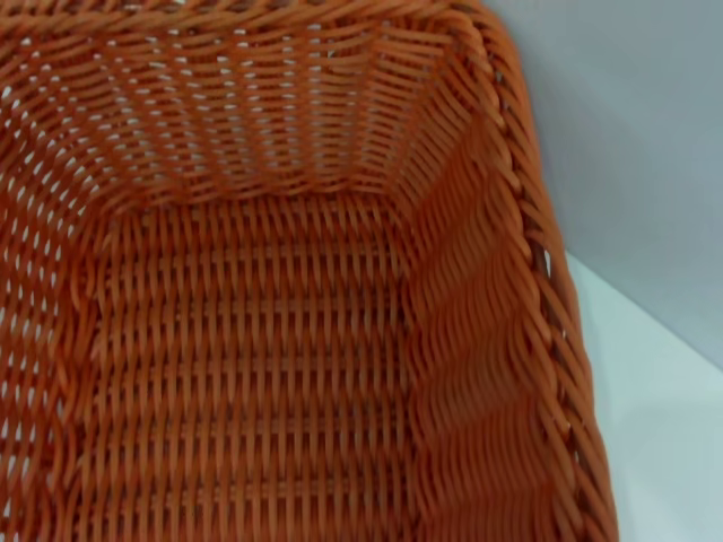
* **the spot at (206, 208) depth:** 34.9 cm
* **3D distance between the spot at (173, 226) and the spot at (206, 208):** 1.9 cm
* **the spot at (279, 194) camera depth:** 35.1 cm
* **the spot at (173, 226) depth value:** 34.4 cm
